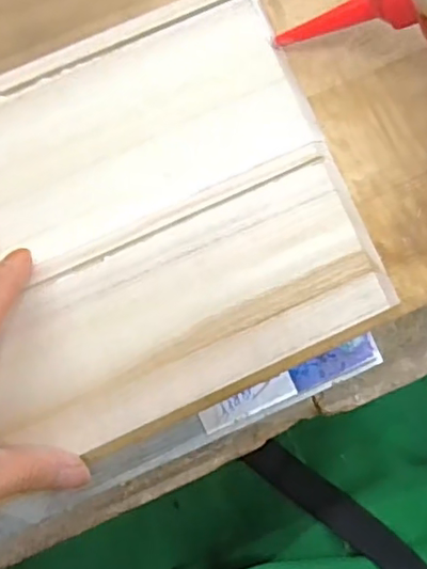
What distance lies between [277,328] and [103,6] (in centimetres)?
19.4

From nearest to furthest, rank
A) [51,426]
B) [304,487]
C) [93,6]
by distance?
1. [51,426]
2. [93,6]
3. [304,487]

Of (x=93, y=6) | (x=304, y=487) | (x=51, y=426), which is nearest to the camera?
(x=51, y=426)

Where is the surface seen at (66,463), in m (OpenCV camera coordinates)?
(-0.070, 0.087, 0.309)

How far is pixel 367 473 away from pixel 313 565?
6.9cm

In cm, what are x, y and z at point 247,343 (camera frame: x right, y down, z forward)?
(1.8, 3.1, 32.6)

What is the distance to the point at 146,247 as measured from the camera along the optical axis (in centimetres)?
33.5

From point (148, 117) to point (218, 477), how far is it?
0.260 meters

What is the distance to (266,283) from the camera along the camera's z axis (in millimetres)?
329

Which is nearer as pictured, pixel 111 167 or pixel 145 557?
pixel 111 167

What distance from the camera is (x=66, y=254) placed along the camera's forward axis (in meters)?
0.334

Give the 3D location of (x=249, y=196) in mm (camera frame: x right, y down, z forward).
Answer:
(19, -44, 336)

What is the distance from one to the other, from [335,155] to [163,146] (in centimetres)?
9.0

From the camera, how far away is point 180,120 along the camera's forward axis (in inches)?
13.60

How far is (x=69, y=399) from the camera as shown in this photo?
32.5 cm

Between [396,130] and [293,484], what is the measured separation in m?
0.232

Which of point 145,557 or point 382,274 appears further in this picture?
point 145,557

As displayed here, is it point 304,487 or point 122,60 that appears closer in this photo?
point 122,60

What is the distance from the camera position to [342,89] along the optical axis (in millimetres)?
353

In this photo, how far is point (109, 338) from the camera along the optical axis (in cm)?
32.8

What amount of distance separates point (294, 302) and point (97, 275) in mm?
100

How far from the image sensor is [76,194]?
341mm

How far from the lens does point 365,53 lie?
0.356 m
